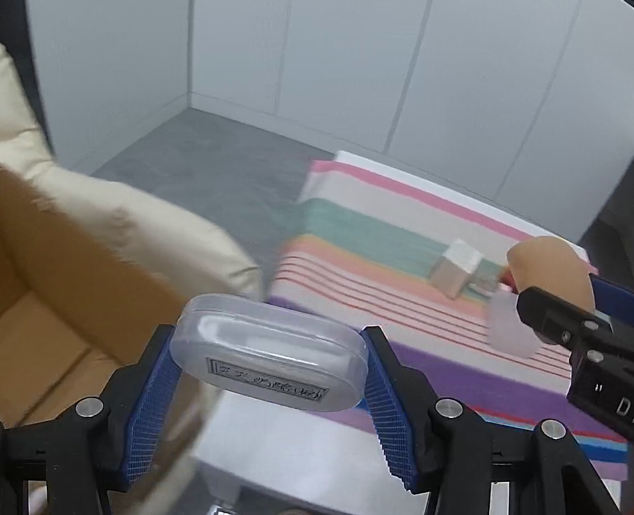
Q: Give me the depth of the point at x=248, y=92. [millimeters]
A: Somewhere near 1424 mm.
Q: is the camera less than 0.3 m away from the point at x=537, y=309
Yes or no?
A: Yes
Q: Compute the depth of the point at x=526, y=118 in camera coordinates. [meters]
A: 1.104 m, roughly.
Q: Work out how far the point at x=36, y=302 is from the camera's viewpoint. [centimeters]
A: Approximately 37.2 cm.
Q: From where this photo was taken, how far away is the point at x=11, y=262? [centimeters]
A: I'd say 33.9 cm.
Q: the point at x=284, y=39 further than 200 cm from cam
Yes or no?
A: No
